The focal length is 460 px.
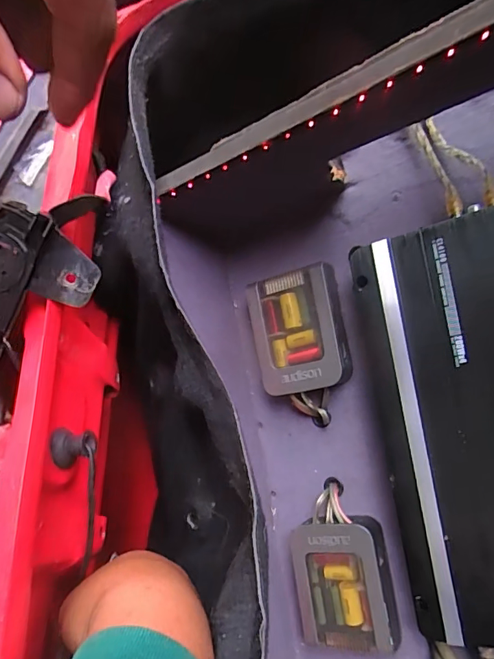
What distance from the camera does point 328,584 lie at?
455mm

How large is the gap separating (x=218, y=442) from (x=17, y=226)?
0.533ft

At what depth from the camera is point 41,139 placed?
37.7 cm

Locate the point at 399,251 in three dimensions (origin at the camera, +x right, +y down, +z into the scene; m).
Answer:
(0.135, -0.068, 0.406)

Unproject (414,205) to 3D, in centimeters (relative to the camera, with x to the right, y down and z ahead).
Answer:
(16.3, -11.8, 44.6)

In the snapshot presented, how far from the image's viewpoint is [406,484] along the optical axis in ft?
1.35

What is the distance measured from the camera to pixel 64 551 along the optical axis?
10.82 inches

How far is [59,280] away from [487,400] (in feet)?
1.06

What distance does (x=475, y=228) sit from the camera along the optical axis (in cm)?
37.4

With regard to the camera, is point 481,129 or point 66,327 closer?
point 66,327

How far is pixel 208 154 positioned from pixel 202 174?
0.02 metres

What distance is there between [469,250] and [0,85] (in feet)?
1.12

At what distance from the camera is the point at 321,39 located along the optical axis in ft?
1.58

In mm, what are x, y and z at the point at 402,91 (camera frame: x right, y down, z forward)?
(113, -170, 341)

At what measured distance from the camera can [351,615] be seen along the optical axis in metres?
0.43

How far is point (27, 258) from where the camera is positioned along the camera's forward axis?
0.838 ft

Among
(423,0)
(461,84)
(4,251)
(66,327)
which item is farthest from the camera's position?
(423,0)

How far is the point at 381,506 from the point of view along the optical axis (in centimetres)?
44.6

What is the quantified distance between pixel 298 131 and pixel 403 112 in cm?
8.3

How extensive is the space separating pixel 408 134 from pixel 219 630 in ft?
1.44

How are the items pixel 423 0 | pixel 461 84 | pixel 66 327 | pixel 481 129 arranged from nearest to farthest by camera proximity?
pixel 66 327 < pixel 461 84 < pixel 481 129 < pixel 423 0

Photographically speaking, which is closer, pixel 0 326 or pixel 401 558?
pixel 0 326

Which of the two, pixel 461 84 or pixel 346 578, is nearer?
pixel 461 84
